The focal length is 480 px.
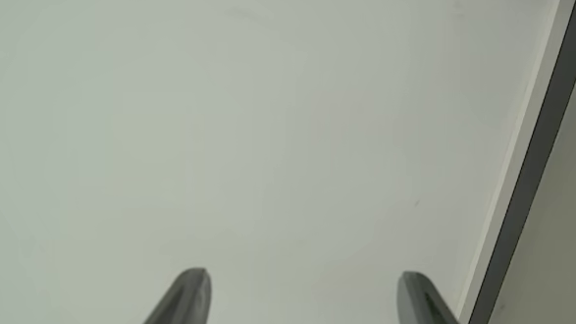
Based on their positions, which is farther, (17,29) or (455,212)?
(455,212)

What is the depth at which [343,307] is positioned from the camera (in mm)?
827

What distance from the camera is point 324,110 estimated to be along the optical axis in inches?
27.44

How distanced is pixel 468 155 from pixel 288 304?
0.387m

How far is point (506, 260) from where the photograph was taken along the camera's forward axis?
81.3cm

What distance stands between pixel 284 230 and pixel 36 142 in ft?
1.212

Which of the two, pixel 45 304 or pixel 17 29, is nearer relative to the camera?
pixel 17 29

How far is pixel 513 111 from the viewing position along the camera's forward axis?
719 mm

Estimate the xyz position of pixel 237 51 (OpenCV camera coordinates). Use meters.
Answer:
(-0.064, -0.140, 0.661)

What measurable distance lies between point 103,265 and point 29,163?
0.610ft

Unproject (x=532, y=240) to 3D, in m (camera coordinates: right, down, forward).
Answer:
(0.403, 0.125, 0.763)

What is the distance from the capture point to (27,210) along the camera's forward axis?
716mm

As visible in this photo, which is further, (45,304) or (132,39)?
(45,304)

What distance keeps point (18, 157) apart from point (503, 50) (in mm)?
688

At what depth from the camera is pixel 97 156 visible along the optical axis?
2.282 feet

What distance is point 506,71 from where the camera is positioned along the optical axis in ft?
2.285

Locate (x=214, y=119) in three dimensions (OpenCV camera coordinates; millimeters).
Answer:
(-101, -57, 689)

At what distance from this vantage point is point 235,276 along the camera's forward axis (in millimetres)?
785

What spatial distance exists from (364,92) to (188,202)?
302 millimetres

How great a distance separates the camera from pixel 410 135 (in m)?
0.719

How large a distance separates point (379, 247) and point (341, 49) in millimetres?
320
